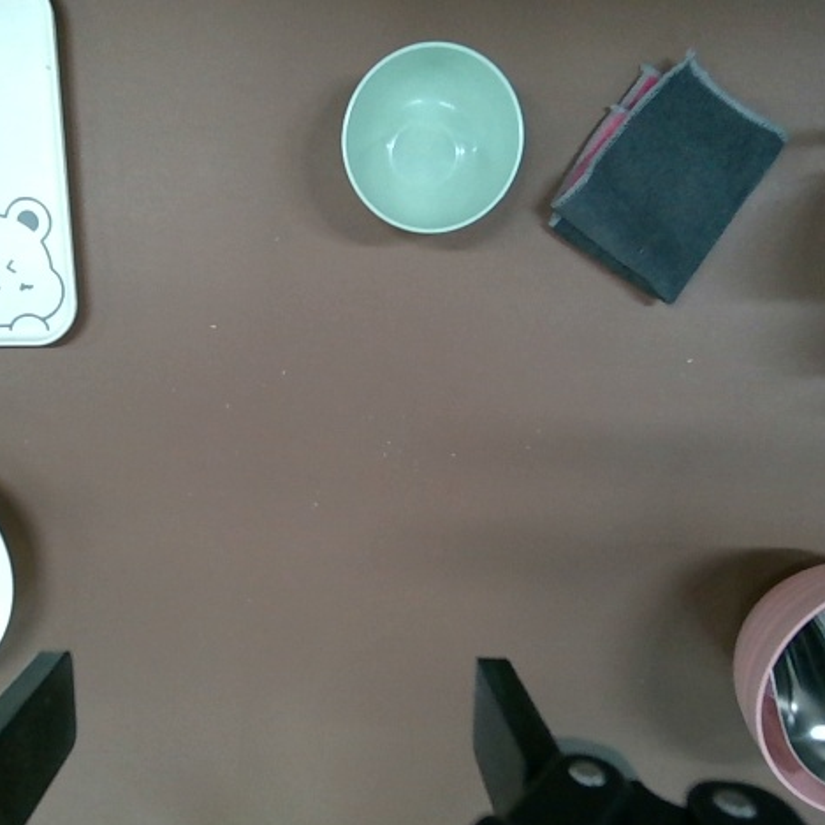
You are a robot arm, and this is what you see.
Query: Does the end effector need a leftward or rightward shift to align with the green bowl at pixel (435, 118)?
Result: right
Query: Please tell me if, in the camera image, the end effector must shift up or down to be aimed at the green bowl.
Result: up
Query: Estimate depth: the green bowl. Report lengths in centimeters.
Result: around 48.3 cm
